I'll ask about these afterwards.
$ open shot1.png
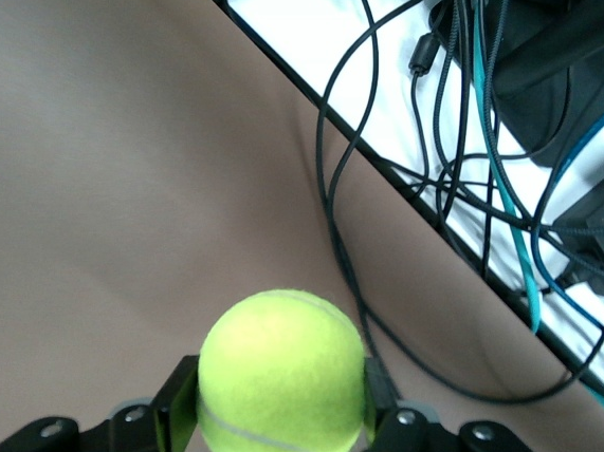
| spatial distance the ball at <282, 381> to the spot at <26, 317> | 21.6 centimeters |
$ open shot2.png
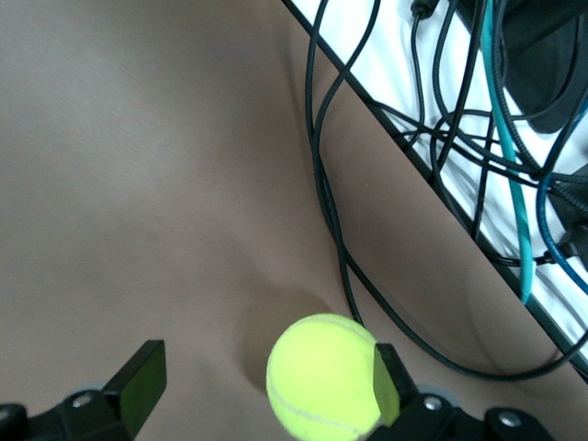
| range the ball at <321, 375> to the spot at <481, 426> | 8.2 centimeters |
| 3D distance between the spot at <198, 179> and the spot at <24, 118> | 10.4 centimeters |
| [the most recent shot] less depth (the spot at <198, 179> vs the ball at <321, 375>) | the ball at <321, 375> |
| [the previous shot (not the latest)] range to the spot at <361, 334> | 30.5 centimeters |
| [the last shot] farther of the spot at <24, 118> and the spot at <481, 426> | the spot at <24, 118> |
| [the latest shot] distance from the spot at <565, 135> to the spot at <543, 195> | 3.9 centimeters |
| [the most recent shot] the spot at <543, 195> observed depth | 22.0 centimeters |
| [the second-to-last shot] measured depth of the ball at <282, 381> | 12.8 centimeters |
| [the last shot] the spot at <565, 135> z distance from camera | 19.7 centimeters |
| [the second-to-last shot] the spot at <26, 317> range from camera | 26.2 centimeters |
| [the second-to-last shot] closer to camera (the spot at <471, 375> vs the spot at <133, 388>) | the spot at <133, 388> |
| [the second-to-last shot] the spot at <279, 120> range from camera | 30.4 centimeters |
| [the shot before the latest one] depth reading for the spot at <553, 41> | 27.3 centimeters |
